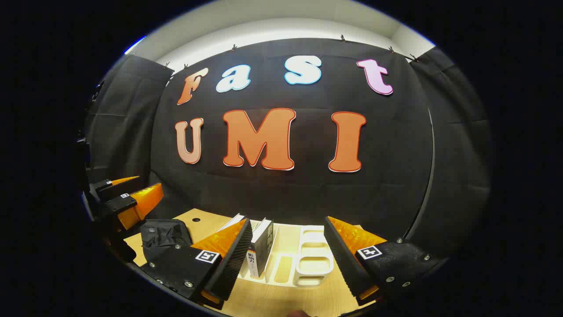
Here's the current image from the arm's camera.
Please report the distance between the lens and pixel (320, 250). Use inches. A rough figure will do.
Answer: 12 in
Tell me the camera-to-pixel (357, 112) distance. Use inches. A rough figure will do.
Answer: 21 in
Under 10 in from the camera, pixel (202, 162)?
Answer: No
